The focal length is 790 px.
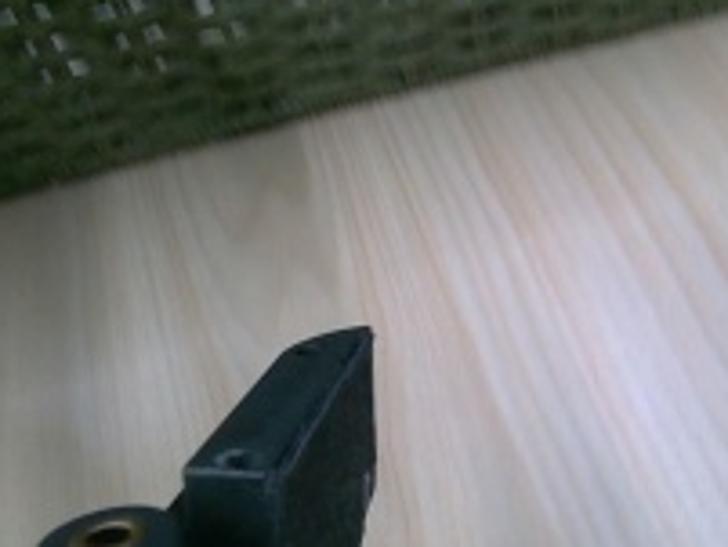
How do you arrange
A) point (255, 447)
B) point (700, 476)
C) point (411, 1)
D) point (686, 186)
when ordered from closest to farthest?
point (255, 447) → point (700, 476) → point (686, 186) → point (411, 1)

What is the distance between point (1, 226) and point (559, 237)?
0.181 meters

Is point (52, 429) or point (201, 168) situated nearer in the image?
point (52, 429)

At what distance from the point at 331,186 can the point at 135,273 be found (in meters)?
0.066

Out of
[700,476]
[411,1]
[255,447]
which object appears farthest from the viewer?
[411,1]

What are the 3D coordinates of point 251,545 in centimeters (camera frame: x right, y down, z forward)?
(-0.9, 2.3, 6.9)

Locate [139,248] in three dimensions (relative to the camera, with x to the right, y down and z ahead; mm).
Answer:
(-68, -7, 266)

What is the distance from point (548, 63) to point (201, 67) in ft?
0.395

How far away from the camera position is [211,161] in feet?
0.934

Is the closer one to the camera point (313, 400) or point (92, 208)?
point (313, 400)

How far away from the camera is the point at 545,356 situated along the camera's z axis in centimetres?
21.1

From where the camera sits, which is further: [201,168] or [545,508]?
[201,168]

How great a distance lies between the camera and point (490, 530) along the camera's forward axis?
18.4cm

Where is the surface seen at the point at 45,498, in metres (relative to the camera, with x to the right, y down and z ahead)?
(-0.079, 0.058, 0.215)

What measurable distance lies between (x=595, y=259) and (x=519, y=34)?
9.6 centimetres

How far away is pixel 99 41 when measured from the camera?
25.2cm

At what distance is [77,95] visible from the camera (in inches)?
10.38

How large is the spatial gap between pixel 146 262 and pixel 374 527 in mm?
117

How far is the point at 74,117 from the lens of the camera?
0.269 metres

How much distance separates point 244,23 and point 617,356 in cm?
15.2

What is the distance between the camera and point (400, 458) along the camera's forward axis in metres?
0.201

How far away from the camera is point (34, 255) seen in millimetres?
272

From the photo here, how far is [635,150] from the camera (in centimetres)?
25.3
